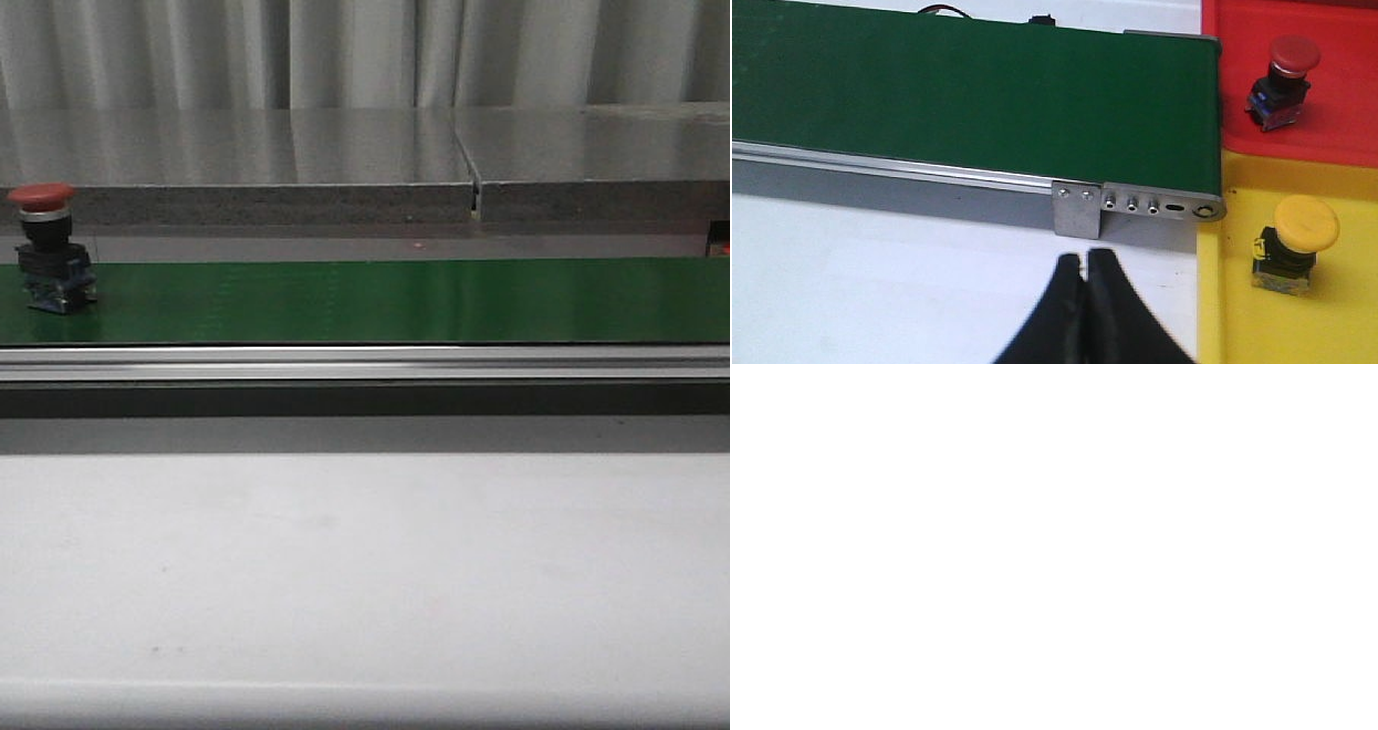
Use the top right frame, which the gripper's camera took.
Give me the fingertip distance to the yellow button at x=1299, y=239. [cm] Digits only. 24
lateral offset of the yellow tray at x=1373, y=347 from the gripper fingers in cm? right 18
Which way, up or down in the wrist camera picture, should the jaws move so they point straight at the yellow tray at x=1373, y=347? down
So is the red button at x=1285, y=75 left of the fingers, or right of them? right
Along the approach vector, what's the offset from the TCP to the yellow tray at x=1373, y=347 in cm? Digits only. 19
